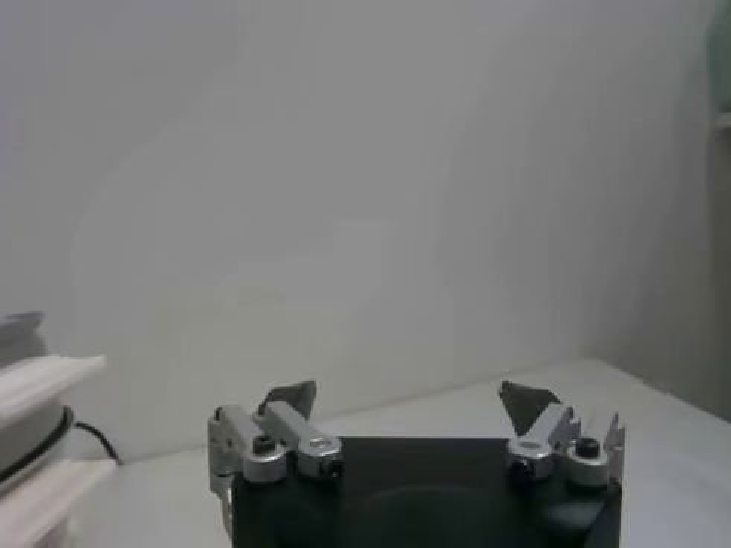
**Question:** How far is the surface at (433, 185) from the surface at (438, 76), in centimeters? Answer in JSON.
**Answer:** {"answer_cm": 13.5}

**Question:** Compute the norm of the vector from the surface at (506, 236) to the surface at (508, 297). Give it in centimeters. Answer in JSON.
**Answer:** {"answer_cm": 8.1}

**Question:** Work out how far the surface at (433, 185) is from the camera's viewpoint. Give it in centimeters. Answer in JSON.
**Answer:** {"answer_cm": 63.0}

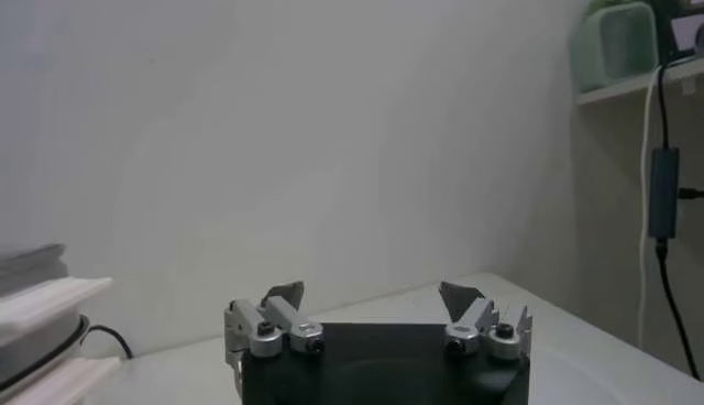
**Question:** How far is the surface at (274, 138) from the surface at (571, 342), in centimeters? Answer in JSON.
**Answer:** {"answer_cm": 49.9}

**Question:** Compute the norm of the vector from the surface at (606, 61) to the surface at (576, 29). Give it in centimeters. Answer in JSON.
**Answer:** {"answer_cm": 8.7}

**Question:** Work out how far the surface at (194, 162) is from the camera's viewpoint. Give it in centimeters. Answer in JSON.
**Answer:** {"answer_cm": 59.0}

